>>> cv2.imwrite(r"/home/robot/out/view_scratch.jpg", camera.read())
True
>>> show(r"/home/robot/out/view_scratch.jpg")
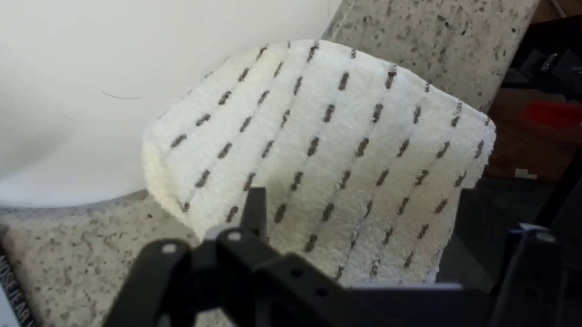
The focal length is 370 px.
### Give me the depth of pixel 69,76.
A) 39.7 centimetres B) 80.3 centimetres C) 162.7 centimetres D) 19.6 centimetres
D) 19.6 centimetres

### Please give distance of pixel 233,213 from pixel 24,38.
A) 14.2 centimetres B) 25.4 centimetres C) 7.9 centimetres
A) 14.2 centimetres

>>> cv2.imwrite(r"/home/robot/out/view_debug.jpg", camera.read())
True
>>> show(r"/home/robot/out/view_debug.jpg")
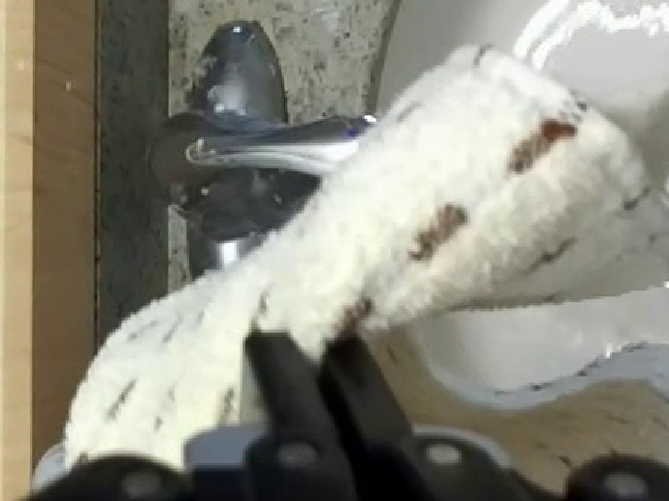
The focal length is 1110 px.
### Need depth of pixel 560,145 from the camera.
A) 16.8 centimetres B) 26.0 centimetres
A) 16.8 centimetres

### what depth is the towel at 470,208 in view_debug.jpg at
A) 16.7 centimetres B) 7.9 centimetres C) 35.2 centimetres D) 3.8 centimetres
A) 16.7 centimetres

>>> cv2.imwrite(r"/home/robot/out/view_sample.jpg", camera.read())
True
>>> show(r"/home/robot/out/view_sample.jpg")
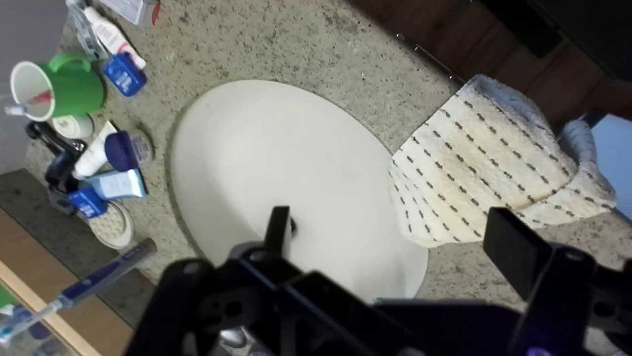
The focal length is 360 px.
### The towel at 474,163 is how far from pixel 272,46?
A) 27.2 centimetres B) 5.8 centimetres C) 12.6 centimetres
A) 27.2 centimetres

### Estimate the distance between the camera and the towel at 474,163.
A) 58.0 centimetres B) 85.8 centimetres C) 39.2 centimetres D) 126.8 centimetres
C) 39.2 centimetres

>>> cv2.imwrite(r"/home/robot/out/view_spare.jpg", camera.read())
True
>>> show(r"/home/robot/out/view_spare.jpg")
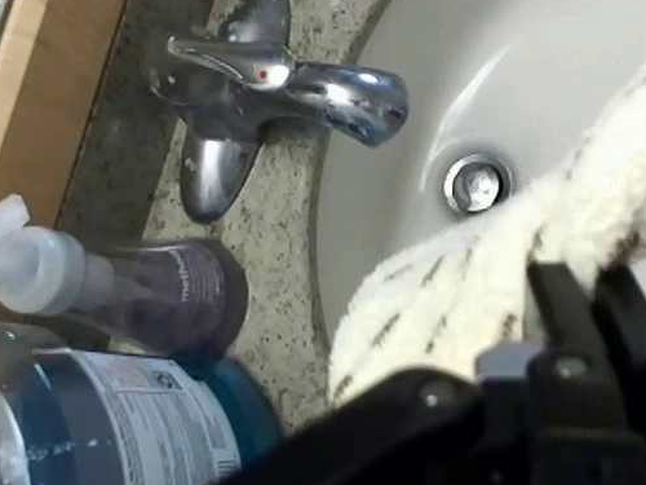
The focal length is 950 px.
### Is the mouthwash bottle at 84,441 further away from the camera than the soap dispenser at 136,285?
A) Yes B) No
B) No

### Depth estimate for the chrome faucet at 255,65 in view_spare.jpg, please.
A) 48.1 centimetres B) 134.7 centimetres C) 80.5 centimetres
A) 48.1 centimetres

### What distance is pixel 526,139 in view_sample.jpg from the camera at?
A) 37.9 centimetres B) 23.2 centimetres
A) 37.9 centimetres

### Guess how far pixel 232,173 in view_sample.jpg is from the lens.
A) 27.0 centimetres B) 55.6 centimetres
B) 55.6 centimetres

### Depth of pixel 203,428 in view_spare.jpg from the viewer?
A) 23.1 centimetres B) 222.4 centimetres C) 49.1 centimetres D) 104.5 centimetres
C) 49.1 centimetres

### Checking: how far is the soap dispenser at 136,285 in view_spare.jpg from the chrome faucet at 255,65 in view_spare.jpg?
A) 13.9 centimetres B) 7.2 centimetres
A) 13.9 centimetres

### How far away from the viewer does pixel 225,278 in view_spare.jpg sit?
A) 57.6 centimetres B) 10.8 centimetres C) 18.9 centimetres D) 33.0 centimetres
A) 57.6 centimetres

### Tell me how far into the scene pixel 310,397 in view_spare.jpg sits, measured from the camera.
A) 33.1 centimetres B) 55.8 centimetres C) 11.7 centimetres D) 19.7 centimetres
B) 55.8 centimetres

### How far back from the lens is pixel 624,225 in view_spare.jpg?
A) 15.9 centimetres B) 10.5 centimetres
A) 15.9 centimetres

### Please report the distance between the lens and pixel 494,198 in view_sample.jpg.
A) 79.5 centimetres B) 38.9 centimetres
B) 38.9 centimetres

